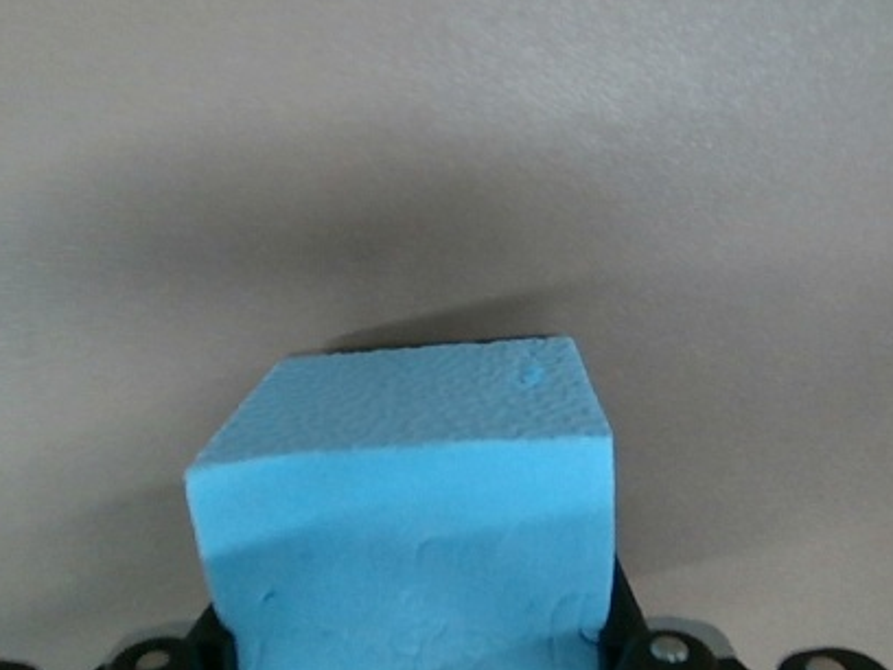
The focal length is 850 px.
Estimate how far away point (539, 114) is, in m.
0.176
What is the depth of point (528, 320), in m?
0.181
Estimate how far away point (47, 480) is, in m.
0.185
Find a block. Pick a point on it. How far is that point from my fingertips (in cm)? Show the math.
Where the fingertips would meet: at (433, 572), depth ≈ 16.4 cm
Block: at (403, 511), depth ≈ 11.8 cm
Ahead = object depth - fingertip depth = 11.8 - 16.4 = -4.6 cm
Right of the fingertips ≈ -0.1 cm
Down from the fingertips ≈ -2.5 cm
Distance = √(ahead² + right² + down²) = √((-4.6)² + (-0.1)² + (-2.5)²) = 5.2 cm
